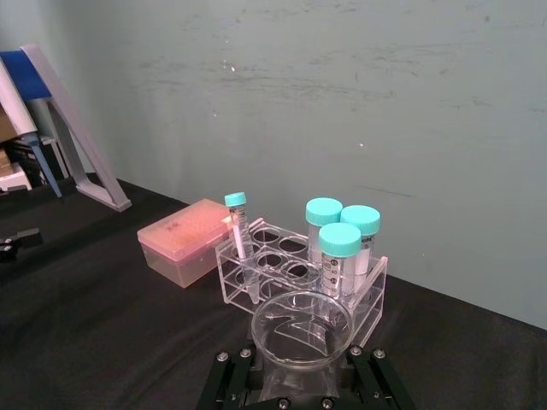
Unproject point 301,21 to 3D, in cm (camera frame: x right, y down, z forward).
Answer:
(5.3, -34.5, 62.6)

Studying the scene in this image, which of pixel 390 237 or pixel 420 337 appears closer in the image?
pixel 420 337

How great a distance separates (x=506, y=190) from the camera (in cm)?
53.8

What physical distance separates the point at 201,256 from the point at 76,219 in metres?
0.308

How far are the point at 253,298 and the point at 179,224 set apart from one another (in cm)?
14.6

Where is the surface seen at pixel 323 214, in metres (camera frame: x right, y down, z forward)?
(0.045, 0.008, 0.297)

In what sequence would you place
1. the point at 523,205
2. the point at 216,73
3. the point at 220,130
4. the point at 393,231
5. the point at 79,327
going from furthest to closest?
the point at 220,130 > the point at 216,73 > the point at 393,231 > the point at 523,205 > the point at 79,327

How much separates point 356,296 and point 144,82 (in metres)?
0.960

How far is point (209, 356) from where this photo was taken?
0.320 meters

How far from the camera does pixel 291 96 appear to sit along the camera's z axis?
2.326ft

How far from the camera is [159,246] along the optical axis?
15.77 inches

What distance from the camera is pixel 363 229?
0.913 ft

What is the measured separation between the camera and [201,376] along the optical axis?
0.304 meters

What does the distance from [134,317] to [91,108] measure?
115.5cm

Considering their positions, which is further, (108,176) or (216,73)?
(216,73)

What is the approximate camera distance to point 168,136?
103.8 cm

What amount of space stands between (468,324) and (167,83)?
0.901m

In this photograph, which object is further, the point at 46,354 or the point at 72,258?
the point at 72,258

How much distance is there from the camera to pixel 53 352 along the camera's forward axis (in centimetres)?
34.0

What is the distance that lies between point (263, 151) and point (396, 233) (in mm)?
360

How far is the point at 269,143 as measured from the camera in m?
0.801

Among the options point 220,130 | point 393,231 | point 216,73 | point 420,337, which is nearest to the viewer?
point 420,337

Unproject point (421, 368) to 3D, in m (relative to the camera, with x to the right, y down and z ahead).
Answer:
(0.133, 0.145, 0.298)
